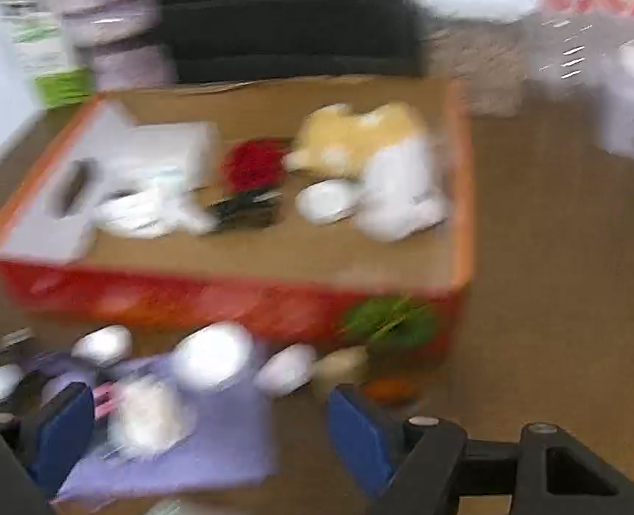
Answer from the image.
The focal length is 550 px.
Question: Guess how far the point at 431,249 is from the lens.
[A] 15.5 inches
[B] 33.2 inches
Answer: [A] 15.5 inches

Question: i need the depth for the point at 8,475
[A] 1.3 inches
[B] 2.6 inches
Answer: [B] 2.6 inches

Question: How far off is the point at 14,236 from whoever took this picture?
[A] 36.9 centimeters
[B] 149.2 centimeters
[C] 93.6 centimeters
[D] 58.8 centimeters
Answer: [A] 36.9 centimeters

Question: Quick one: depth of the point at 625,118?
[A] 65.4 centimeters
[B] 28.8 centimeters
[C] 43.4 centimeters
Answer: [C] 43.4 centimeters

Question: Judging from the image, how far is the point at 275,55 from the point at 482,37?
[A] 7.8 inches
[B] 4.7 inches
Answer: [A] 7.8 inches

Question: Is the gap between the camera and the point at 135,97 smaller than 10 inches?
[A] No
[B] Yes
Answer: [A] No

